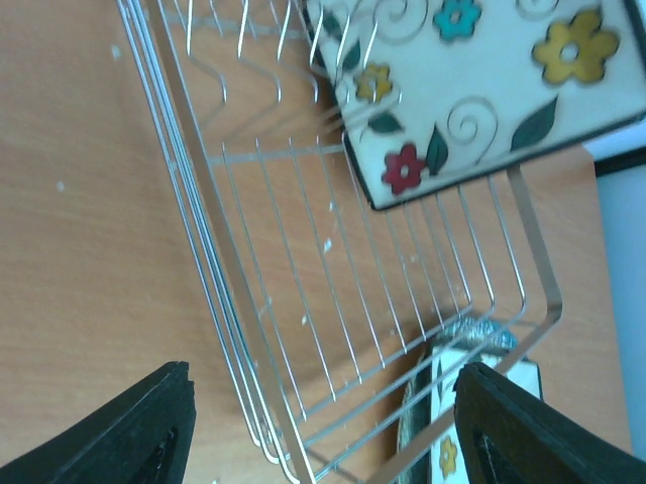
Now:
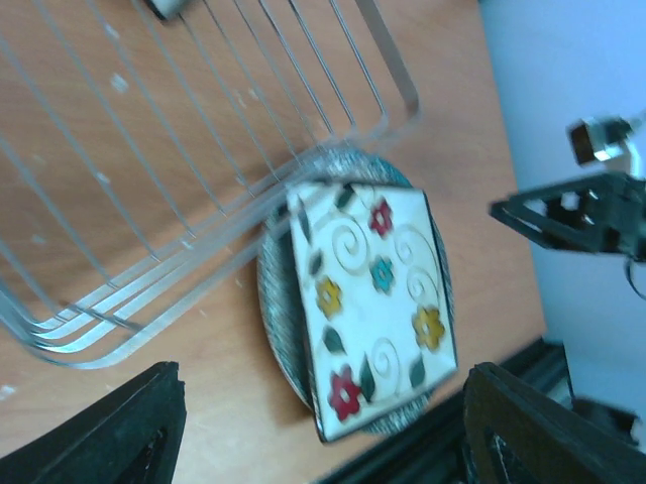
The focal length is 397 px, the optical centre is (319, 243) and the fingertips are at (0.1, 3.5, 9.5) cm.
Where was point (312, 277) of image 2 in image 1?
[439, 435]
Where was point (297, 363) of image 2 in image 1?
out of view
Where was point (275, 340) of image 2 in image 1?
out of view
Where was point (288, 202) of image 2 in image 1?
[431, 362]
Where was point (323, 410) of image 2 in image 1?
out of view
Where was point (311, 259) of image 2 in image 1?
[441, 417]
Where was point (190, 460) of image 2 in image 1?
out of view
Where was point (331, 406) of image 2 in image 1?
out of view
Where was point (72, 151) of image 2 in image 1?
[296, 296]
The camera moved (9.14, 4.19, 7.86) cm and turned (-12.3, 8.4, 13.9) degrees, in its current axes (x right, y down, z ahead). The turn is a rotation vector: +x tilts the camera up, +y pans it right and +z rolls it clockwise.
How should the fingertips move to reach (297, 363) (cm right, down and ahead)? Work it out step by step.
Match in image 1: out of view, so can't triangulate
Depth by eye ~ 31.5 cm
Right of the camera = (x - centre x) * depth / focal length = (297 - 319) * 31.5 / 397 = -1.7 cm
Down from the camera = (y - centre y) * depth / focal length = (363 - 243) * 31.5 / 397 = 9.5 cm
Offset = (right, down, depth) - fingertips = (-1.7, 9.5, 31.5) - (0.1, 3.5, 9.5) = (-1.8, 6.0, 22.0) cm
Between the fingers? no
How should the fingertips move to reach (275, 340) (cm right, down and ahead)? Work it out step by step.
Match in image 1: out of view, so can't triangulate
Depth by eye ~ 29.7 cm
Right of the camera = (x - centre x) * depth / focal length = (275 - 319) * 29.7 / 397 = -3.3 cm
Down from the camera = (y - centre y) * depth / focal length = (340 - 243) * 29.7 / 397 = 7.3 cm
Offset = (right, down, depth) - fingertips = (-3.3, 7.3, 29.7) - (0.1, 3.5, 9.5) = (-3.4, 3.8, 20.2) cm
Between the fingers? no
